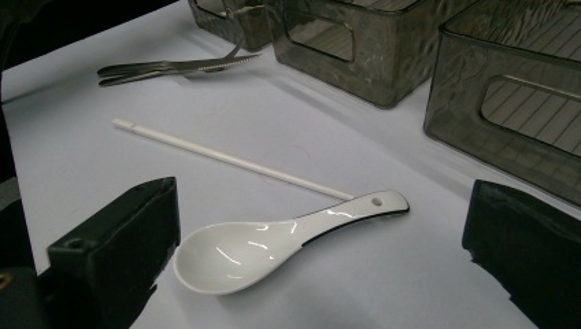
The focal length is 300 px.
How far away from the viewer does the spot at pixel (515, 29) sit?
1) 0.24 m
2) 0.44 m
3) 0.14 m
1
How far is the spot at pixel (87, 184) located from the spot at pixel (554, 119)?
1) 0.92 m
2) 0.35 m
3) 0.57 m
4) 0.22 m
2
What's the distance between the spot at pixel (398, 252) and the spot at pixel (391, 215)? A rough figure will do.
0.02 m
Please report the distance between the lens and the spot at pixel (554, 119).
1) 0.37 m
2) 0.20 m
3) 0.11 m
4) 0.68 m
2
